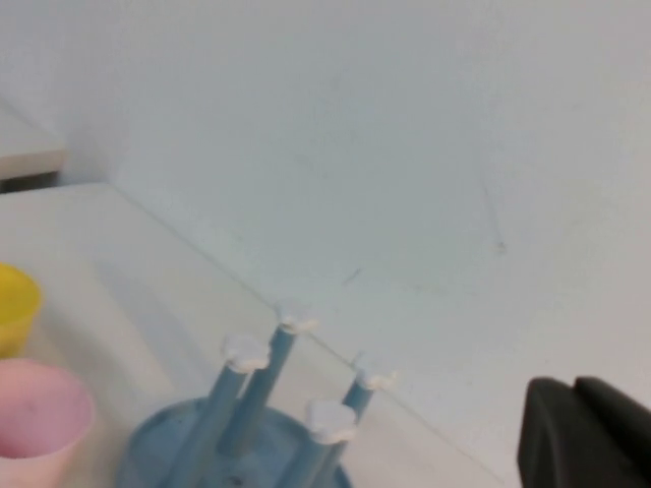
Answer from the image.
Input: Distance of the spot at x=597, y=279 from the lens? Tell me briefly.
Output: 51.7 centimetres or so.
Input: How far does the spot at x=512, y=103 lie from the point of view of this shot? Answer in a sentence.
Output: It's about 52.1 centimetres away.
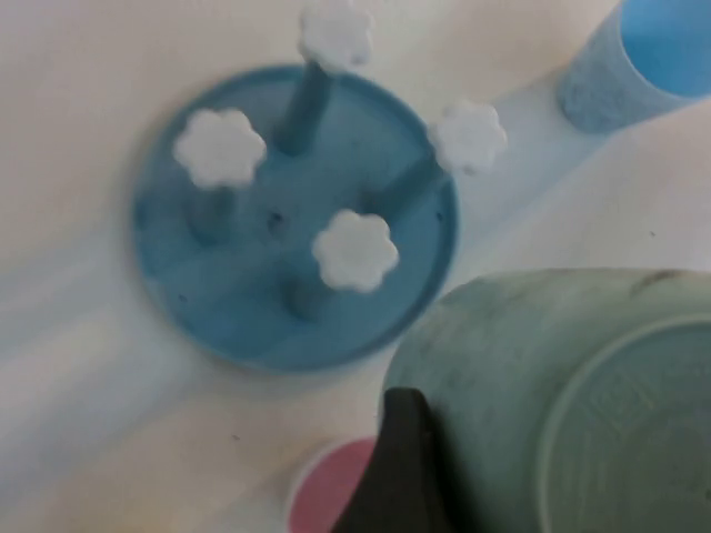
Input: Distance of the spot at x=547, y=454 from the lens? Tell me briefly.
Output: 8.4 centimetres or so.
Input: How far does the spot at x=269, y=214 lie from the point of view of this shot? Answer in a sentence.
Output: It's about 42.4 centimetres away.
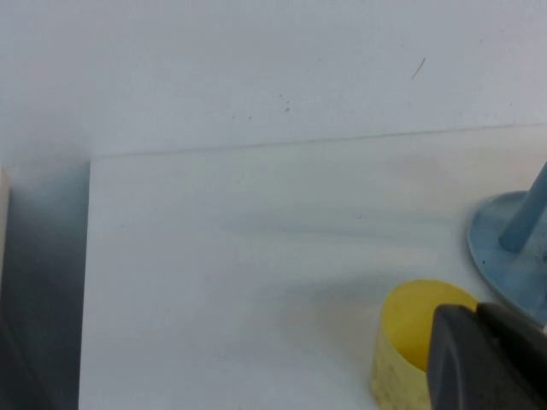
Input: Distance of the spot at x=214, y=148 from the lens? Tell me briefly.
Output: 63.0 centimetres or so.
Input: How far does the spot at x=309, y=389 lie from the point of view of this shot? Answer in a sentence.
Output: It's about 41.3 centimetres away.
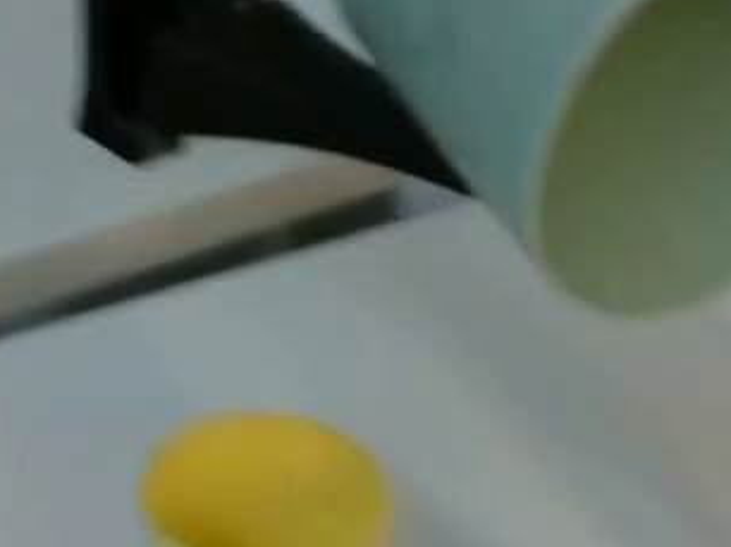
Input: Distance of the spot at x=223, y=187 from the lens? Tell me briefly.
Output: 84.5 centimetres or so.
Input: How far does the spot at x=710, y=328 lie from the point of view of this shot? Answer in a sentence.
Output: It's about 73.0 centimetres away.
